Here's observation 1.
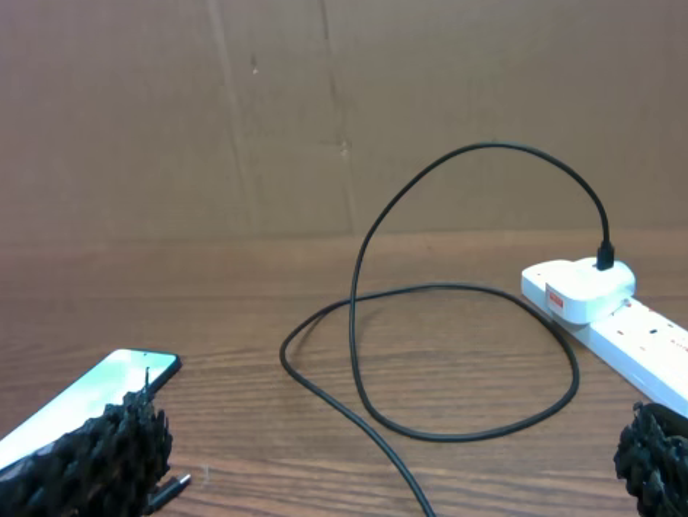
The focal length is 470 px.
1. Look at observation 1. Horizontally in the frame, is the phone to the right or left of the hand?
left
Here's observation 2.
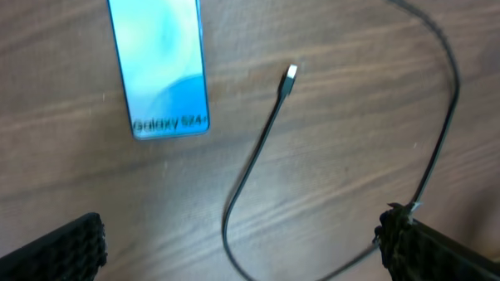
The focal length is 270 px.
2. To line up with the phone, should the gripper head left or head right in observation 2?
left
